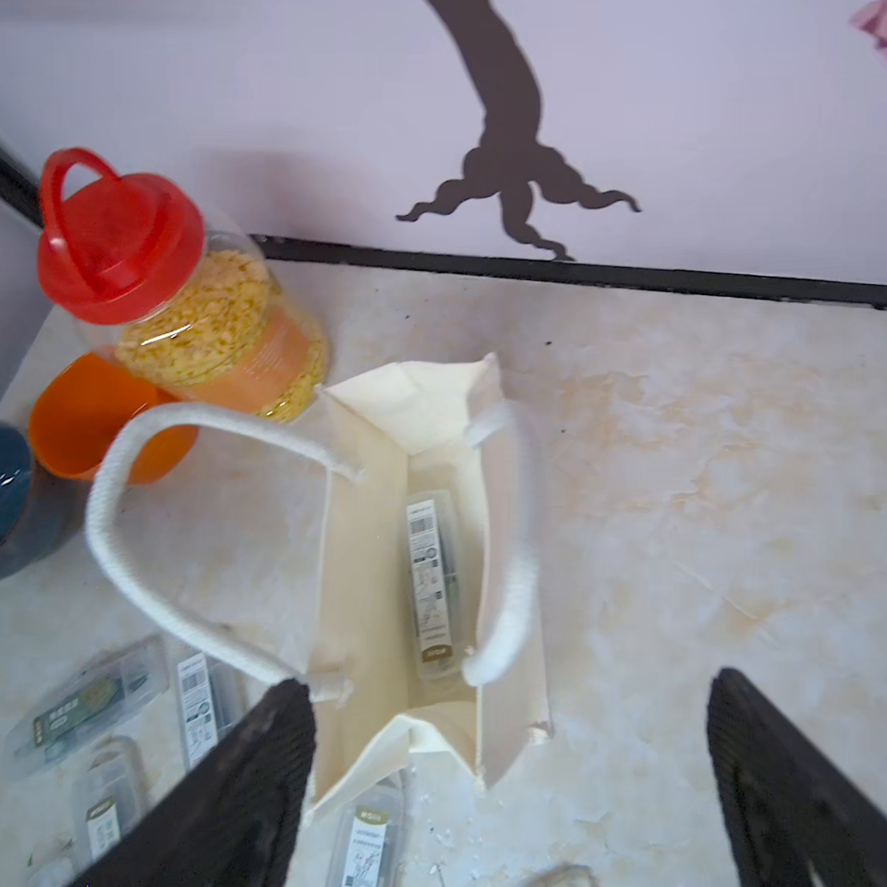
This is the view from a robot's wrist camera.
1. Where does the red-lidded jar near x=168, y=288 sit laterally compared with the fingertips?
left: 23.9cm
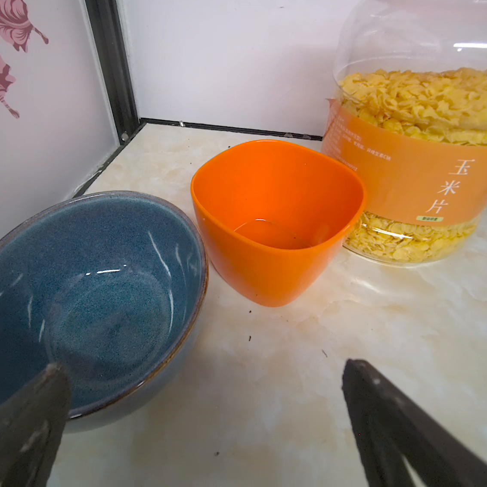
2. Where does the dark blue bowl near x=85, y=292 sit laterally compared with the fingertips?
left: 8.8cm
